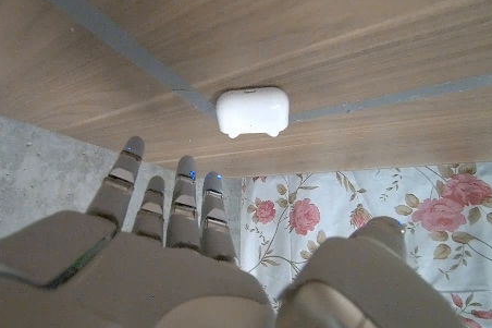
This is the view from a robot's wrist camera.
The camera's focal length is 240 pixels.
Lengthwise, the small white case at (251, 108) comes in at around 5.7 centimetres.
